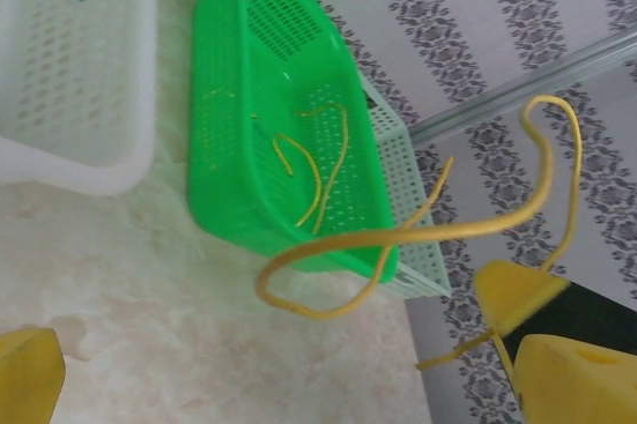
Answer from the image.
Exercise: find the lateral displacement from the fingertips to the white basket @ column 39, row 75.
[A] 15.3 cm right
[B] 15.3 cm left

[B]

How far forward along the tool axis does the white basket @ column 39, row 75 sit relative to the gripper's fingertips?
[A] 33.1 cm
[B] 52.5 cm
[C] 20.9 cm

[C]

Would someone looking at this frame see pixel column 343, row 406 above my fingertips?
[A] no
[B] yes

[A]

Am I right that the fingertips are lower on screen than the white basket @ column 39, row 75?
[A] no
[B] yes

[B]

